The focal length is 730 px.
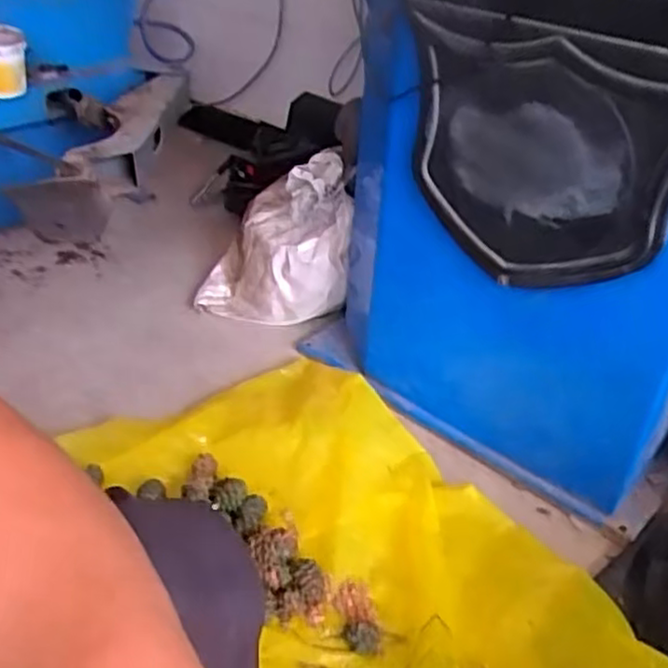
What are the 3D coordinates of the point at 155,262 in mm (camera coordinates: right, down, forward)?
(-416, -166, 1687)

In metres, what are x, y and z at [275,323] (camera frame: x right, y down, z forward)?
(-0.119, -0.022, 1.479)

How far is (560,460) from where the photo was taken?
1134mm

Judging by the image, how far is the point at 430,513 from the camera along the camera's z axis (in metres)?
1.067

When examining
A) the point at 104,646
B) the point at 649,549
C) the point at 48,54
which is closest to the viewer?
the point at 104,646

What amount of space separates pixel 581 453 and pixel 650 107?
51.1 cm

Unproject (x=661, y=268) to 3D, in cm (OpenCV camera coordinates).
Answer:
(39.0, -7.8, 88.3)

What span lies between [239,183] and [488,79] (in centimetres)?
99.3

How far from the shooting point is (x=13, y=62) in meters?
1.409

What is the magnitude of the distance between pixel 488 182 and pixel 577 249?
14.3 cm

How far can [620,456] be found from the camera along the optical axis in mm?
1051

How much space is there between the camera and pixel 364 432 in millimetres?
1140

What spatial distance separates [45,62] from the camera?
1.617 metres

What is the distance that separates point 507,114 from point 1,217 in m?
1.231

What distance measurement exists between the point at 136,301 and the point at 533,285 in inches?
35.17

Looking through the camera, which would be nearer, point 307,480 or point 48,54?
point 307,480

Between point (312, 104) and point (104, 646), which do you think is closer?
point (104, 646)

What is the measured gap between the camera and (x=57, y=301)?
1539 mm

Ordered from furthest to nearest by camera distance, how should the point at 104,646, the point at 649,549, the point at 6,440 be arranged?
the point at 649,549
the point at 6,440
the point at 104,646

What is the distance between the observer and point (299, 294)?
4.698ft

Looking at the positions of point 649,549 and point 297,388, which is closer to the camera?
point 649,549

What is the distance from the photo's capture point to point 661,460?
3.841ft

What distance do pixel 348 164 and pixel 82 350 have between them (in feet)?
2.112
